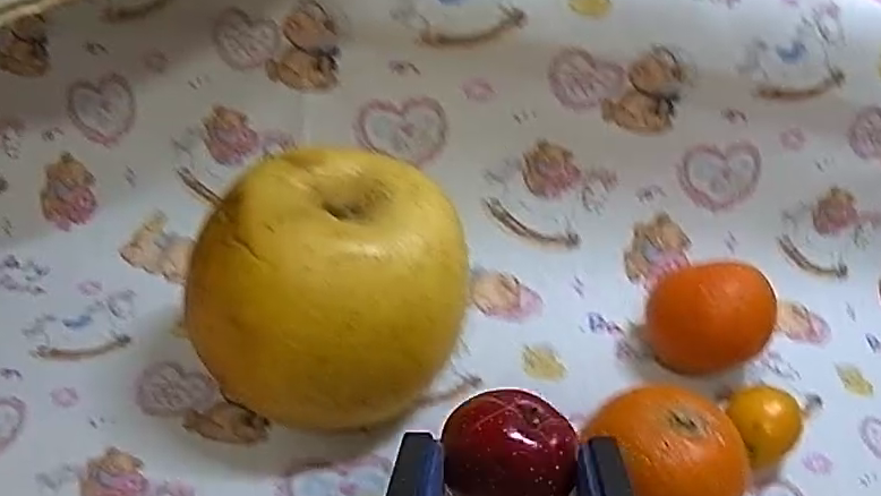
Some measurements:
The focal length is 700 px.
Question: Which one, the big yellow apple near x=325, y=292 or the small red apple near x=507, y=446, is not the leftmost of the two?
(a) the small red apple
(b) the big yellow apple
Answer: (a) the small red apple

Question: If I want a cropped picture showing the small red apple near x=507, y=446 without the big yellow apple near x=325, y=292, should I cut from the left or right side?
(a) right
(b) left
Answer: (b) left

